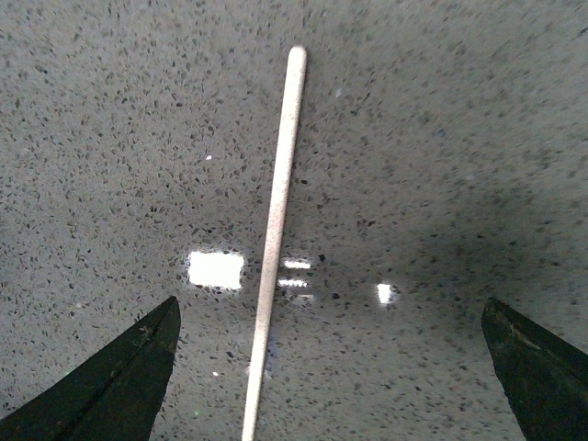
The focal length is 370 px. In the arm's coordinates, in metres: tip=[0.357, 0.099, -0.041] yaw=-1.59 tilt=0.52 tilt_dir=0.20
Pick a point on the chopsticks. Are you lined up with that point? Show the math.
Chopsticks: at (275, 220)
Spot straight below the gripper: (328, 274)
Gap right in the image: about -0.022 m
Gap up in the image: about 0.023 m
Image right, in the arm's axes = (cos(yaw), sin(yaw)) = (cos(-1.59), sin(-1.59)) = (-0.019, -1.000)
Image up, in the arm's axes = (-sin(yaw), cos(yaw)) = (1.000, -0.019)
Move = gap right * image right + gap up * image up = -0.022 * (-0.019, -1.000) + 0.023 * (1.000, -0.019) = (0.023, 0.022) m
New position = tip + move = (0.357, 0.099) + (0.023, 0.022) = (0.380, 0.121) m
Length of the move = sqrt(0.023^2 + 0.022^2) = 0.032 m
Lined up (within 0.02 m)? 0.032 >= 0.02, so no
